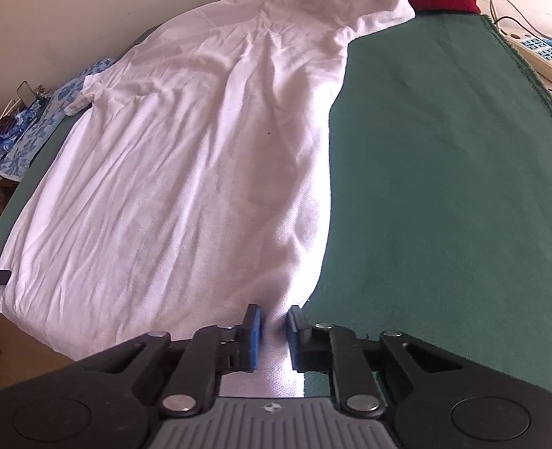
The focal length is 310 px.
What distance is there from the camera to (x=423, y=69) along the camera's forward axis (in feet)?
0.83

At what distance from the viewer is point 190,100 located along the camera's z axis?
1.137 feet

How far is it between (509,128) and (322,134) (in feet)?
0.50

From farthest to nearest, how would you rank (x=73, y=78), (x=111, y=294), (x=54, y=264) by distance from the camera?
(x=73, y=78), (x=54, y=264), (x=111, y=294)

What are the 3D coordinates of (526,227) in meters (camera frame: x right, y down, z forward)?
(0.150, -0.001, 0.143)

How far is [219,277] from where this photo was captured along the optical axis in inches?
7.70

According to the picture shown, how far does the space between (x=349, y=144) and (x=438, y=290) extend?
4.94 inches

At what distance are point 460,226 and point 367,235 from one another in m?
0.06

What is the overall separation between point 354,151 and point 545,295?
0.527ft

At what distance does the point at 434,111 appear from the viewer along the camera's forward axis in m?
0.22

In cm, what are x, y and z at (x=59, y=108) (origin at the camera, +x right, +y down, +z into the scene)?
(-60.2, -33.2, 67.8)

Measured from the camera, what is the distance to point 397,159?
0.20 m

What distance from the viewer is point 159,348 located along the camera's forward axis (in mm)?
81

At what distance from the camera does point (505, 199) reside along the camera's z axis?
0.16 metres

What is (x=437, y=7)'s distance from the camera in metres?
0.31

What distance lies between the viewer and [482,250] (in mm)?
148

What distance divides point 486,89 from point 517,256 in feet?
0.55

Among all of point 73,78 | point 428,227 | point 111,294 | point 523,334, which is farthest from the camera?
point 73,78

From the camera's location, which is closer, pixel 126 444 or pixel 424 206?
pixel 126 444

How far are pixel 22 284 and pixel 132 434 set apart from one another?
34.4cm

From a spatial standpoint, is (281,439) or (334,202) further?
(334,202)

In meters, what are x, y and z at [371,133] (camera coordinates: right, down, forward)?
(0.072, -0.070, 0.224)

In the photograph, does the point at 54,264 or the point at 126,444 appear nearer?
the point at 126,444
